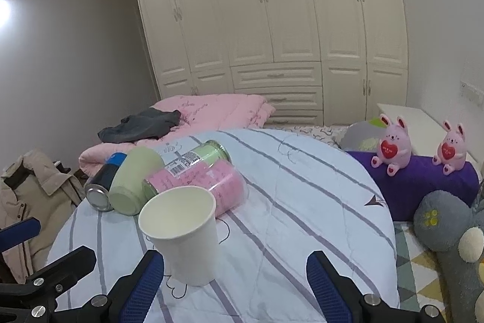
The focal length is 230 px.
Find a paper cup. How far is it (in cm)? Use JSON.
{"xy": [178, 219], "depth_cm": 22.4}
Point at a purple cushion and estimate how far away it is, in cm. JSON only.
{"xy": [403, 192], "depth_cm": 55.1}
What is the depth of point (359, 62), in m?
1.466
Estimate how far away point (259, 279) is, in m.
0.225
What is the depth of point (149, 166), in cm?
36.5
